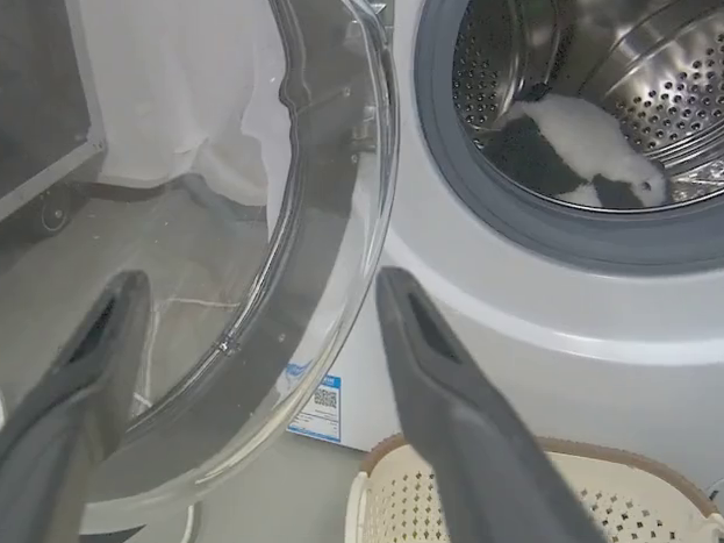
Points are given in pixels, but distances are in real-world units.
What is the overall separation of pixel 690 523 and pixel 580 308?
0.661 ft

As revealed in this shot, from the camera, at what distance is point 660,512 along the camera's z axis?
0.554 m

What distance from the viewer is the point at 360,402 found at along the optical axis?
65.3 centimetres

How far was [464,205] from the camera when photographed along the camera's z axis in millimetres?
513

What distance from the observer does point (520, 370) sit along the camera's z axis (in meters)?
0.571

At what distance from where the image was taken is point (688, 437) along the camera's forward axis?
570 millimetres

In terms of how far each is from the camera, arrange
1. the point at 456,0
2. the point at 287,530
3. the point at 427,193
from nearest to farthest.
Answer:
the point at 456,0 < the point at 427,193 < the point at 287,530

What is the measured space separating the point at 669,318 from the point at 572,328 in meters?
0.077

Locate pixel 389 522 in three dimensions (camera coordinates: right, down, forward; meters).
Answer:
(0.027, 0.259, 0.601)

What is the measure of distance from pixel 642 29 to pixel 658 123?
0.120 m

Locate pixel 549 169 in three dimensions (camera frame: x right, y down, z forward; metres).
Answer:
(0.207, -0.115, 0.672)

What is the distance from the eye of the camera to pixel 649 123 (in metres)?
0.745

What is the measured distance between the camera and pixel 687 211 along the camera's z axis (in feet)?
1.694

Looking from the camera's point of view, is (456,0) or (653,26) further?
(653,26)

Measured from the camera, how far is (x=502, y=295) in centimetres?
55.2

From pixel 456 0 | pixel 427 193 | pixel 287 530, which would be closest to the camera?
pixel 456 0

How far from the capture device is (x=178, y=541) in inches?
24.45

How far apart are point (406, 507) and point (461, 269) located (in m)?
0.254

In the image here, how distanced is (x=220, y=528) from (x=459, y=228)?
1.407 feet

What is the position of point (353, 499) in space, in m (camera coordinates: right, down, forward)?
(-0.008, 0.188, 0.477)

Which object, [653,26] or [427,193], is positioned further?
[653,26]

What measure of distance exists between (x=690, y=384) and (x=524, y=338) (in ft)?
0.459
